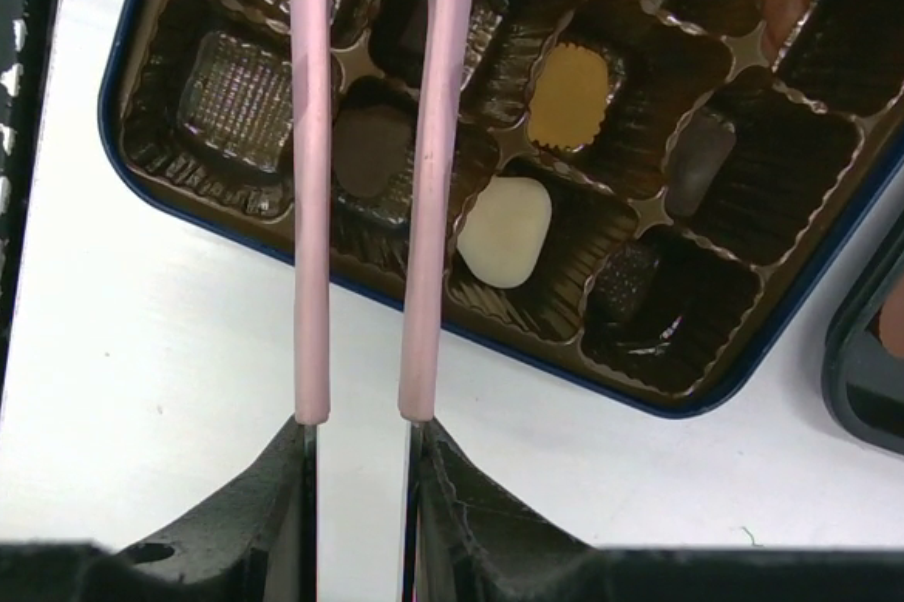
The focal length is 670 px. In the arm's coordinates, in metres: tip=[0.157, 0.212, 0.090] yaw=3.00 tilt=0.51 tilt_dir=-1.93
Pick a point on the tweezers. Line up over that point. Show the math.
Tweezers: at (439, 138)
Spot straight below the gripper: (335, 305)
Error right in the image ≈ 0.014 m
Error up in the image ≈ 0.062 m
Image right, in the arm's axes = (cos(yaw), sin(yaw)) = (cos(3.00), sin(3.00)) = (-0.990, 0.141)
Image up, in the arm's axes = (-sin(yaw), cos(yaw)) = (-0.141, -0.990)
Move = error right × image right + error up × image up = 0.014 × (-0.990, 0.141) + 0.062 × (-0.141, -0.990) = (-0.023, -0.059) m
New position = tip + move = (0.157, 0.212) + (-0.023, -0.059) = (0.134, 0.153) m
Length of the move = √((-0.023)² + (-0.059)²) = 0.063 m
Lined up already (within 0.02 m)? 0.063 ≥ 0.02, so no
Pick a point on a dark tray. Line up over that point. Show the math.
Dark tray: at (881, 389)
Spot straight below the gripper: (335, 305)
Error right in the image ≈ 0.217 m
Error up in the image ≈ -0.042 m
Image right, in the arm's axes = (cos(yaw), sin(yaw)) = (cos(3.00), sin(3.00)) = (-0.990, 0.141)
Image up, in the arm's axes = (-sin(yaw), cos(yaw)) = (-0.141, -0.990)
Move = error right × image right + error up × image up = 0.217 × (-0.990, 0.141) + (-0.042) × (-0.141, -0.990) = (-0.209, 0.072) m
New position = tip + move = (0.157, 0.212) + (-0.209, 0.072) = (-0.052, 0.284) m
Length of the move = √((-0.209)² + 0.072²) = 0.221 m
Lined up already (within 0.02 m)? 0.221 ≥ 0.02, so no
